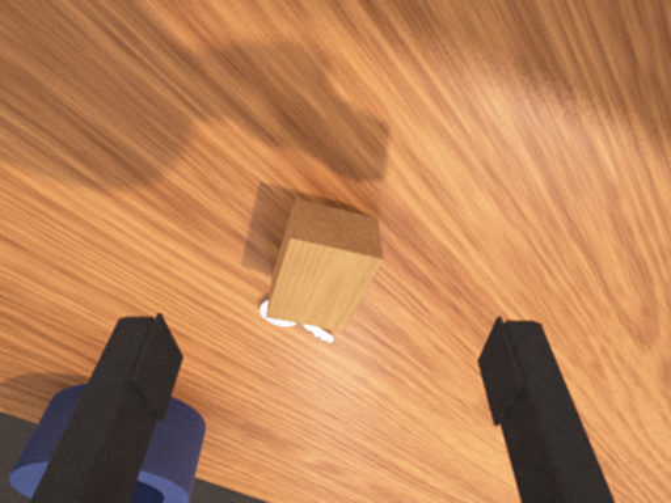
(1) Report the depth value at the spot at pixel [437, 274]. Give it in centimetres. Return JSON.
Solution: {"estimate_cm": 19.5}
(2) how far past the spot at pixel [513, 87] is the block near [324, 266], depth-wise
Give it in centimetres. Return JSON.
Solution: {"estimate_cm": 2.2}
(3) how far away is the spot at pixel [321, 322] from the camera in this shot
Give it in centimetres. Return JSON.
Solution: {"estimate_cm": 18.1}
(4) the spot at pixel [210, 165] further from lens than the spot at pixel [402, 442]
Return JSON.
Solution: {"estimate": false}
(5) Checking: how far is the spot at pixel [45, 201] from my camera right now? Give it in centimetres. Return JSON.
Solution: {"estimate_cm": 16.6}
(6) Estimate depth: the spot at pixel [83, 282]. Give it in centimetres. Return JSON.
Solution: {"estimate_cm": 19.9}
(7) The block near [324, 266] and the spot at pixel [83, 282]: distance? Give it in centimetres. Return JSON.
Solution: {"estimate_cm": 12.7}
